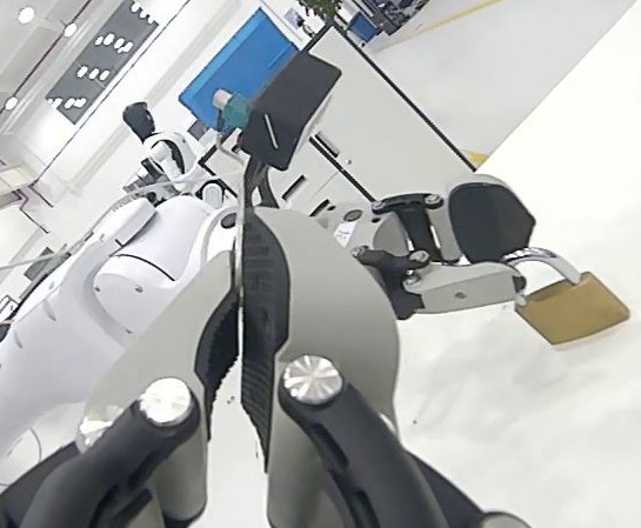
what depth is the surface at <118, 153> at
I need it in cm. 530.5 cm
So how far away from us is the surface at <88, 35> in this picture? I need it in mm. 5495 mm
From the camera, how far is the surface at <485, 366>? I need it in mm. 374 mm
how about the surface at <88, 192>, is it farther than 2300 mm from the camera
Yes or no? Yes
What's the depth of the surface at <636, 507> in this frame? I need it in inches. 9.5 in
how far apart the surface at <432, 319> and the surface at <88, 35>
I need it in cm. 612.1 cm
